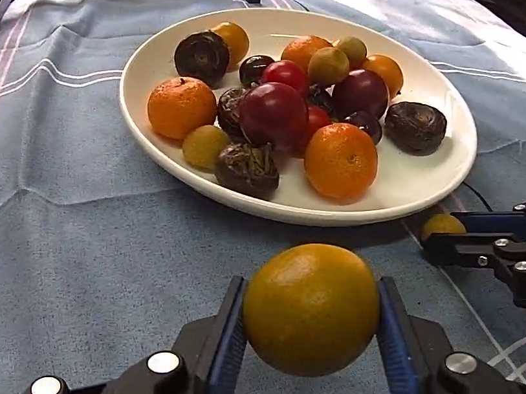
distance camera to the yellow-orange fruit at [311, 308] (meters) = 0.100
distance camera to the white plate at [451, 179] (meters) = 0.229
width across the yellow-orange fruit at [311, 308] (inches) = 1.5
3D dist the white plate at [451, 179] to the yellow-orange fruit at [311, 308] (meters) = 0.159
